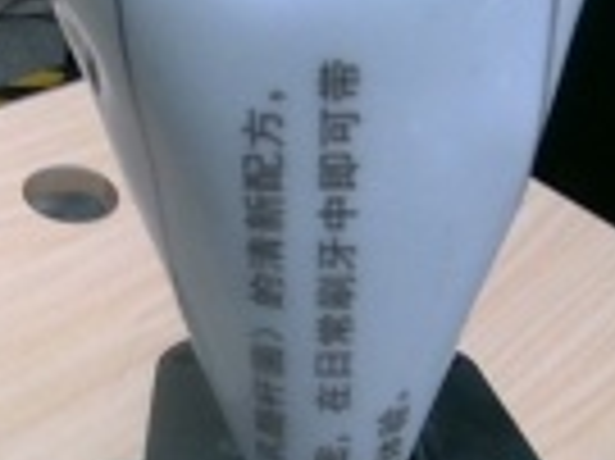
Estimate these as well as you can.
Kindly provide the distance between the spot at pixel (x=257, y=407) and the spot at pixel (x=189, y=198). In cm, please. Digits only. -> 1.9
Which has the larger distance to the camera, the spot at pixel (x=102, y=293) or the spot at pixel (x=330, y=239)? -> spot at pixel (x=102, y=293)
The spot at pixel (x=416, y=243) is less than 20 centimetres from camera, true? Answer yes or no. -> yes
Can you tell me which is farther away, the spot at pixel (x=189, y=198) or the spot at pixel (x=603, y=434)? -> spot at pixel (x=603, y=434)
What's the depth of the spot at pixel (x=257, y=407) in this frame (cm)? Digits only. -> 7.7
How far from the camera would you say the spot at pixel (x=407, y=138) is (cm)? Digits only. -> 6.6
